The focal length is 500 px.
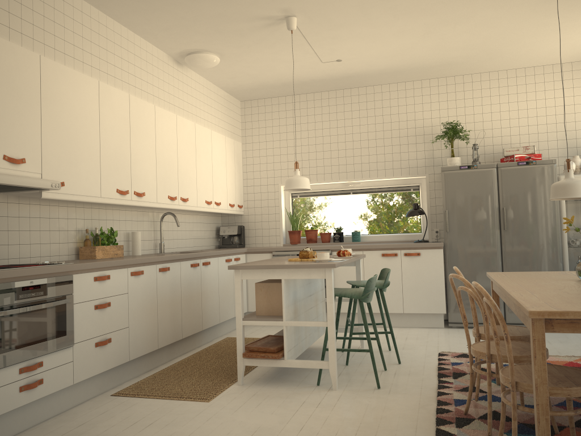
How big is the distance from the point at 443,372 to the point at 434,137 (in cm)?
284

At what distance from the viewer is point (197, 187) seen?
214 inches

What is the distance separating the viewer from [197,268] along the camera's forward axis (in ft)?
16.0

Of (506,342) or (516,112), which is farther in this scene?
(516,112)

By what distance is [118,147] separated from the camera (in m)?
4.13

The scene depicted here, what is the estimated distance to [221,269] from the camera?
541 centimetres

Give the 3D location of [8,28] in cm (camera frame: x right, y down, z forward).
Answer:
(-175, -115, 312)

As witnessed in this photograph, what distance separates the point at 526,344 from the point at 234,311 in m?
3.51

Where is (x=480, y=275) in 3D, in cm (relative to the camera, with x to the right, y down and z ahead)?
(203, 65, 536)

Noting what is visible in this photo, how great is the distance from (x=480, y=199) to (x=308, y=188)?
228cm

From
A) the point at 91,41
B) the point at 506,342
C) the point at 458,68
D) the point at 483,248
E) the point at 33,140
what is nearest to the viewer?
the point at 506,342

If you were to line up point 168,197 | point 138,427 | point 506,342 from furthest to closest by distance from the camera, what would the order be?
point 168,197
point 138,427
point 506,342

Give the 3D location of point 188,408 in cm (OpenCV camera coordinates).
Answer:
(-64, 122, 317)

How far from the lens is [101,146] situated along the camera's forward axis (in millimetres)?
3918

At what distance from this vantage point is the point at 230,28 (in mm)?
4409

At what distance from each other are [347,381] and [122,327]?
1691 millimetres

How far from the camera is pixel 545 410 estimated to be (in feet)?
6.16

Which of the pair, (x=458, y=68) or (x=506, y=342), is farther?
(x=458, y=68)

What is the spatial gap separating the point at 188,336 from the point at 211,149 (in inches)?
86.5

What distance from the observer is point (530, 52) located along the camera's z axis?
529 cm

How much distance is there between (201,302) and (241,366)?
142 centimetres

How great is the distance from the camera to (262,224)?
21.8ft
